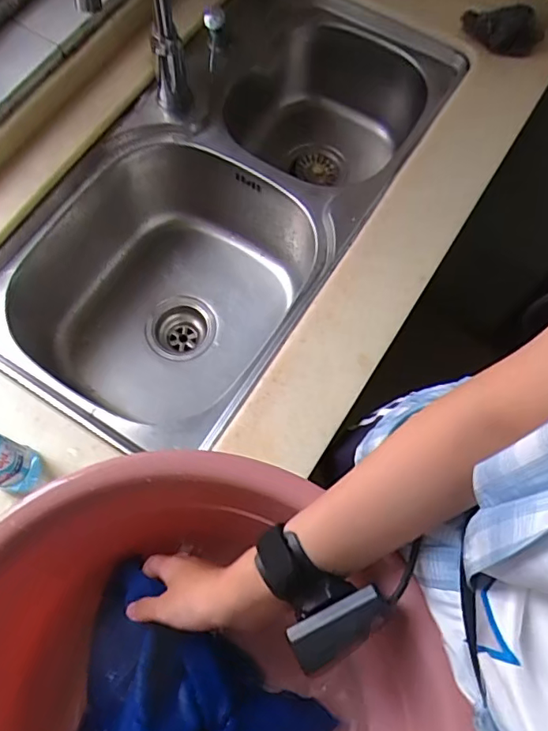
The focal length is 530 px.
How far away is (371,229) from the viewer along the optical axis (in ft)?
2.238

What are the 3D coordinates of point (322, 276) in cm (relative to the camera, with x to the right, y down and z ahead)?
(6.1, -11.3, 68.6)

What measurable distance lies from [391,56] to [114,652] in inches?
40.19

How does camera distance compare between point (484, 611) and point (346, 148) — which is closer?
point (484, 611)

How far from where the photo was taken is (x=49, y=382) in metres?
0.639

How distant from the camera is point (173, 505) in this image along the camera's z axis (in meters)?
0.440

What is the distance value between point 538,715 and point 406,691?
0.166 meters

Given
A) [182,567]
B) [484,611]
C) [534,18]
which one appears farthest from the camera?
[534,18]

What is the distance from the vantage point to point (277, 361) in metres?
0.622

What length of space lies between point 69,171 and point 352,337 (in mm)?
470

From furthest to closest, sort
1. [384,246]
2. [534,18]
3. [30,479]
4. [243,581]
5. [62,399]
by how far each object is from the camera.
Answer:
[534,18], [384,246], [62,399], [30,479], [243,581]

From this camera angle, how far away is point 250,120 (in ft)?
3.488

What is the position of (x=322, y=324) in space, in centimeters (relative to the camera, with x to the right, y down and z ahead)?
(5.7, -4.9, 64.3)

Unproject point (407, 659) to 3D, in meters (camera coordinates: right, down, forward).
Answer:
(0.103, 0.225, 0.406)

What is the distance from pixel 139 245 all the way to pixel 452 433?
0.738 meters

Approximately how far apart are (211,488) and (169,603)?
90 millimetres

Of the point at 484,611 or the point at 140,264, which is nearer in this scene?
the point at 484,611

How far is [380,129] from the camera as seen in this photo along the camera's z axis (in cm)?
103.7

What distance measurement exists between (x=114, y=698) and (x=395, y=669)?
245mm

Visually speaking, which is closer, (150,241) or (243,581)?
(243,581)

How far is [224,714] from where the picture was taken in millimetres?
427

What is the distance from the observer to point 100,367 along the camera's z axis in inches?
33.12

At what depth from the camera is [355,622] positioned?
344mm
